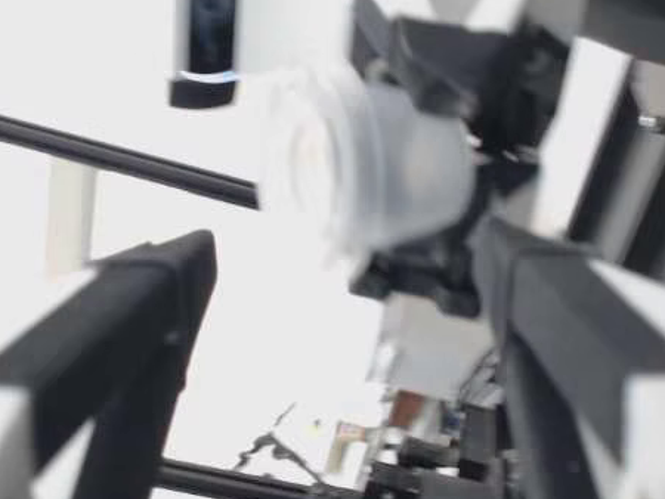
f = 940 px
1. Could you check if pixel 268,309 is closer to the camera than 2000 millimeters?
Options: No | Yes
No
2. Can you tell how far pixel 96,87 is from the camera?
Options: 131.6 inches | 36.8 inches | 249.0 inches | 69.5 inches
131.6 inches
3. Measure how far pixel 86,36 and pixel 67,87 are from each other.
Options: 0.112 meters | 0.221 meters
0.221 meters
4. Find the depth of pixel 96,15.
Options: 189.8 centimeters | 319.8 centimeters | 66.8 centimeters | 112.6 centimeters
319.8 centimeters
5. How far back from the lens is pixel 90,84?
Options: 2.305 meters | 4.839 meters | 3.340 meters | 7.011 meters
3.340 meters
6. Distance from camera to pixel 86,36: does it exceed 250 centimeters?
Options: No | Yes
Yes
